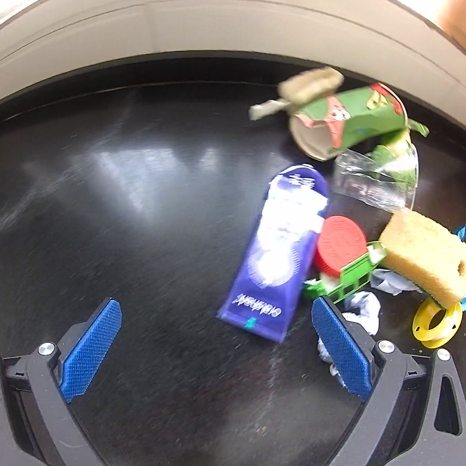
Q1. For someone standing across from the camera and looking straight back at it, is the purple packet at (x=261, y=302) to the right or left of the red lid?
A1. Right

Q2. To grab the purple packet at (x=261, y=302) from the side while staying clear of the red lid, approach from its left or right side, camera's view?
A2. Left

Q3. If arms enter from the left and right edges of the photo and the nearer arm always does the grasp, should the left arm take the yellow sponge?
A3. No

